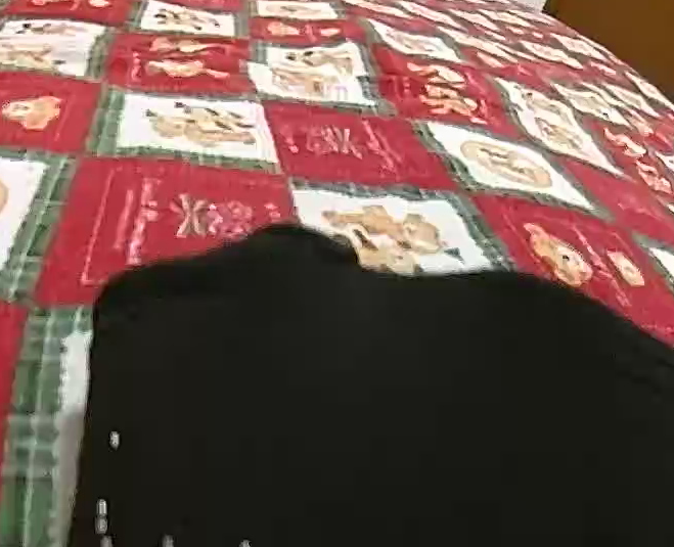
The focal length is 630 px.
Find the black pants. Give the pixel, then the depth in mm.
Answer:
[441,543], 106 mm

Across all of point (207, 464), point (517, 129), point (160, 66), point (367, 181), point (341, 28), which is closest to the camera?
point (207, 464)

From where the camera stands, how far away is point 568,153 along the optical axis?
1.329 ft

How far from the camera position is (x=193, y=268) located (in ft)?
0.472

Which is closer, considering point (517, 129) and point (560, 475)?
point (560, 475)

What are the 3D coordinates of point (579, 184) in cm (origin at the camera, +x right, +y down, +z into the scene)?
(14.1, -5.9, 35.6)

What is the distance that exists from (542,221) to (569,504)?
188 millimetres

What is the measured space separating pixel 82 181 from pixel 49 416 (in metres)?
0.111

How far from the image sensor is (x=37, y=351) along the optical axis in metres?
0.141

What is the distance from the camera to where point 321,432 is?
0.382ft

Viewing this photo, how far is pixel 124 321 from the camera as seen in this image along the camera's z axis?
0.422ft

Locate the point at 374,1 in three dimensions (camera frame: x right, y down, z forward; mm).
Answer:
(46, -340, 726)

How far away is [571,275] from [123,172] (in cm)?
18.0

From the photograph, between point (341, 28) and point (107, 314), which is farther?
point (341, 28)

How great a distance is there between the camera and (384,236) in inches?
9.23

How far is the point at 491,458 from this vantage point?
123 millimetres

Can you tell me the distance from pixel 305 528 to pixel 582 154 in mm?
384

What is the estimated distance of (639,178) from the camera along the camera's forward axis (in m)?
0.440
